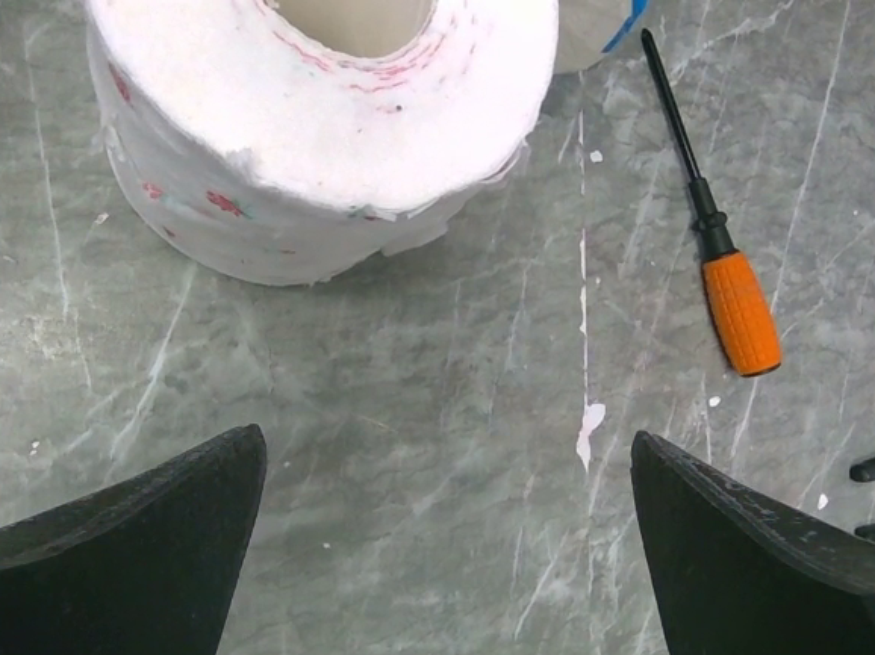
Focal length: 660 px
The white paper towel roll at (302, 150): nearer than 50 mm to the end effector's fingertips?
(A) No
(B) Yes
(A) No
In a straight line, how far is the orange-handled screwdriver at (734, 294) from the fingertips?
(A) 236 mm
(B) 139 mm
(A) 236 mm
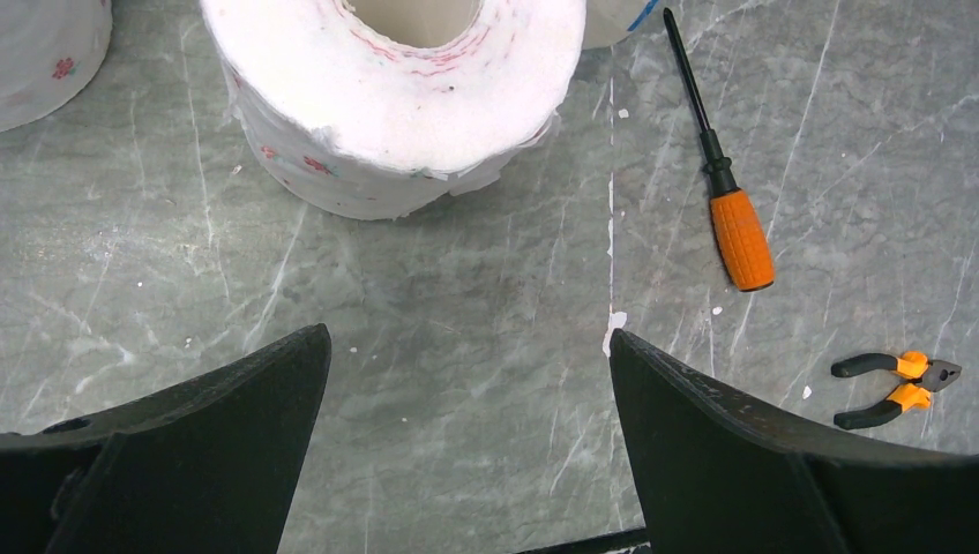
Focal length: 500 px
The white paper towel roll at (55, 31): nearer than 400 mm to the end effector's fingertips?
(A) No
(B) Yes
(B) Yes
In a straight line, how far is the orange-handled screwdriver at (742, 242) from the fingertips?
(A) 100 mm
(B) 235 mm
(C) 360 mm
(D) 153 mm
(B) 235 mm
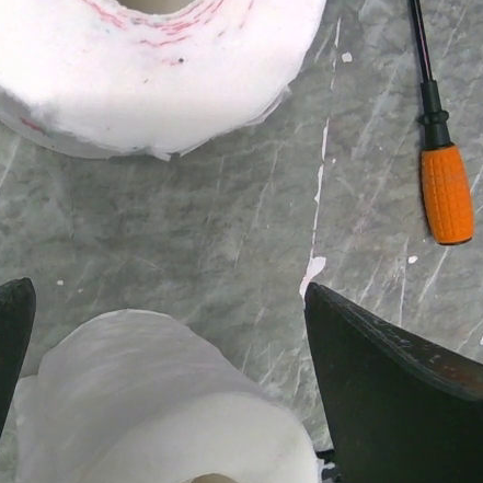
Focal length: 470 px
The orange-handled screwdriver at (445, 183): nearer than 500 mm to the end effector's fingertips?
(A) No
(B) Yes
(B) Yes
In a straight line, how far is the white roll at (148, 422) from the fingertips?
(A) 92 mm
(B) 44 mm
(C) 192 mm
(B) 44 mm
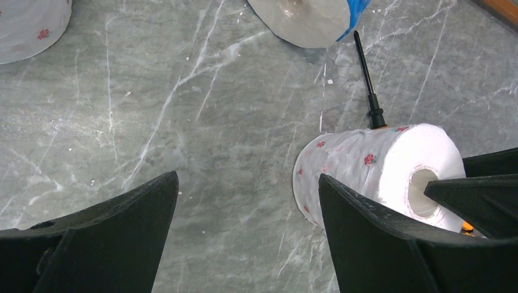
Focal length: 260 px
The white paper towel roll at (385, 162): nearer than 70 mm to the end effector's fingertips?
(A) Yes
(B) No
(B) No
